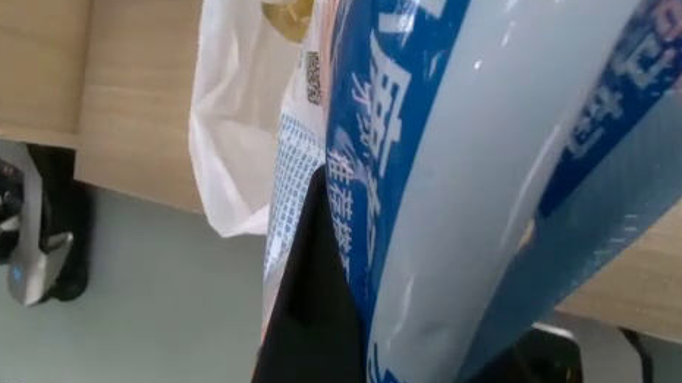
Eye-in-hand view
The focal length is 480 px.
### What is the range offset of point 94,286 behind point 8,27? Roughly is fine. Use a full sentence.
The depth offset of point 94,286 relative to point 8,27 is 121 centimetres.

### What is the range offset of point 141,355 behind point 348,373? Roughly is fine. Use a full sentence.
The depth offset of point 141,355 relative to point 348,373 is 155 centimetres.

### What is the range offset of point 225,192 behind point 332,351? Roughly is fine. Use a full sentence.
The depth offset of point 225,192 relative to point 332,351 is 31 centimetres.

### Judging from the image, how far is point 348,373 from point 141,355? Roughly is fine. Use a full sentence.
The segment joining point 348,373 and point 141,355 has a length of 179 centimetres.

